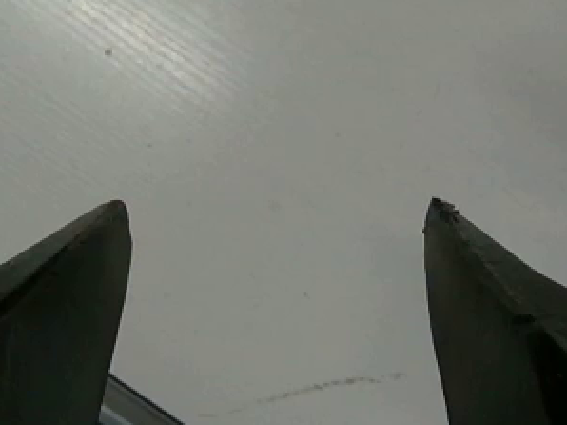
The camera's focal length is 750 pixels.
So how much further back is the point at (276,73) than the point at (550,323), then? By about 22.5 cm.
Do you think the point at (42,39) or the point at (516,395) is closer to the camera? The point at (516,395) is nearer.
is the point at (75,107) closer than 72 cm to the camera Yes.
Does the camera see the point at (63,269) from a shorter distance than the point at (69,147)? Yes.
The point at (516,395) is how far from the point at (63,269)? approx 6.5 cm
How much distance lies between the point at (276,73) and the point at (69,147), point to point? Estimated: 10.5 cm.
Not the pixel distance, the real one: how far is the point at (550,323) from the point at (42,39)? Estimated: 29.8 cm.
